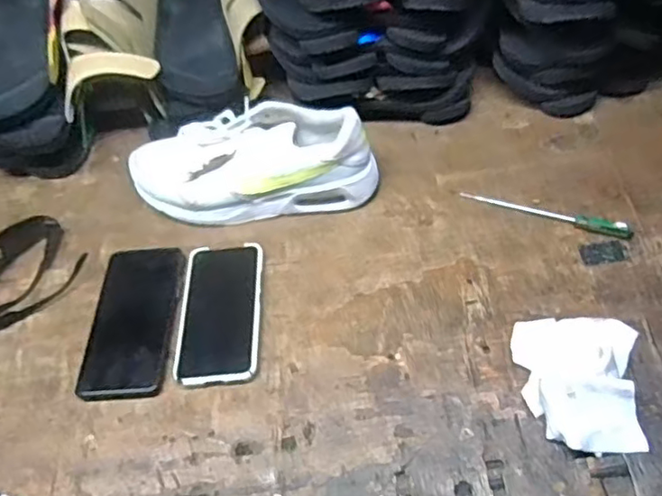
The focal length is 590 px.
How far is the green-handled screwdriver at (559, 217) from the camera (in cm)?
63.1
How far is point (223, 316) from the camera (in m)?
0.583
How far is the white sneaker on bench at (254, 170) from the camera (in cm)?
64.6
